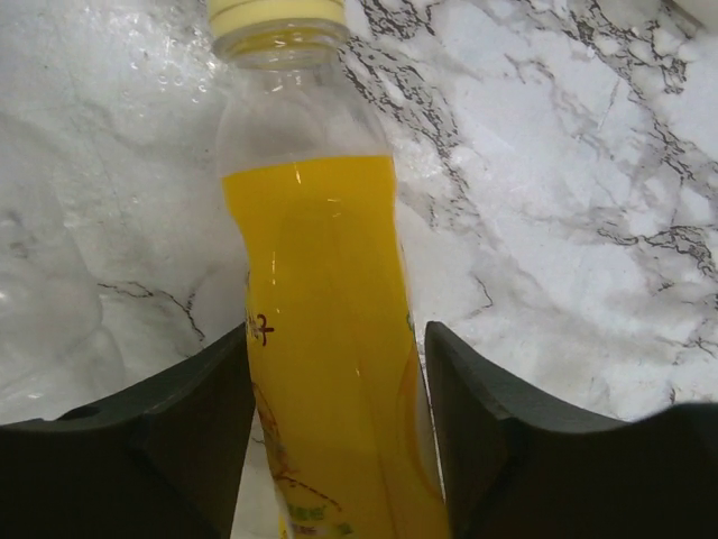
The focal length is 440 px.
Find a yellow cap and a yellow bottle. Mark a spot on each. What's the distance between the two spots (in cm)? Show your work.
Yellow cap: pixel (238, 19), depth ≈ 10.1 cm
Yellow bottle: pixel (342, 255), depth ≈ 10.5 cm
Difference across the image ≈ 6.0 cm
Depth difference = 10.5 - 10.1 = 0.4 cm
Straight-line distance = √(difference across the image² + depth difference²) = √(6.0² + 0.4²) = 6.0 cm
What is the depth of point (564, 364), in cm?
19.1
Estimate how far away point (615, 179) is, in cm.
16.6
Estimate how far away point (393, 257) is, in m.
0.113
